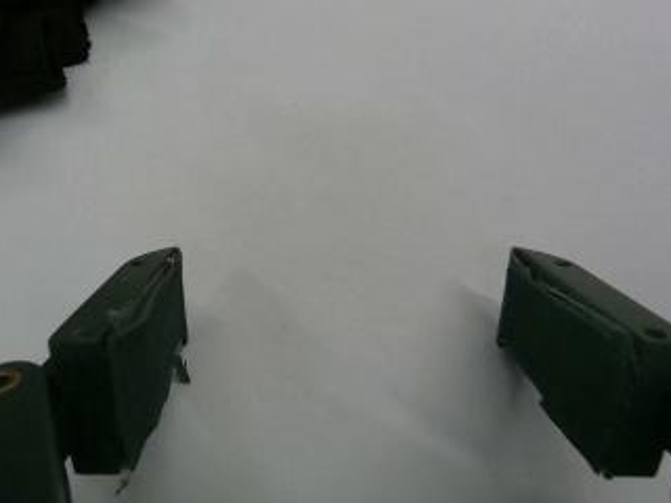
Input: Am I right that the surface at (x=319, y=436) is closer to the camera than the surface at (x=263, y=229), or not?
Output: Yes.
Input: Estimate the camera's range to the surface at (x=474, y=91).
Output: 6 inches.
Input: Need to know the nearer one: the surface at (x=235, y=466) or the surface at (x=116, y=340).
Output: The surface at (x=116, y=340).
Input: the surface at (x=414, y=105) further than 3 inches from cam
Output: Yes.
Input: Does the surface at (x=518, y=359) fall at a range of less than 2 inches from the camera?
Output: No.
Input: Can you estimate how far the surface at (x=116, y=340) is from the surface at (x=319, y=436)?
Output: 2 inches.
